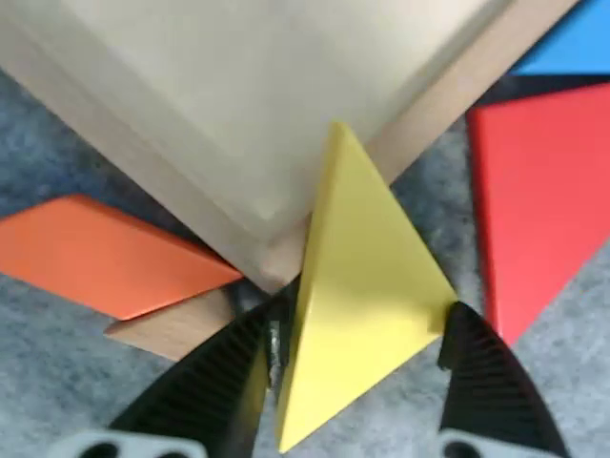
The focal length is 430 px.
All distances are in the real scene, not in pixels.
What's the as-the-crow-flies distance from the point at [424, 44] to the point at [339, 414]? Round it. about 4 in
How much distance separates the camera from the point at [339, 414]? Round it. about 5 in
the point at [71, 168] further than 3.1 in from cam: yep
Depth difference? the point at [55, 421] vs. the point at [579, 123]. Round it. about 1 in
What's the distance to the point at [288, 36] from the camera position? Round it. about 4 in
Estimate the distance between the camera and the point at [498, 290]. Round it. about 4 in
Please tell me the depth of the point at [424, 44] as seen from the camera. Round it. about 4 in
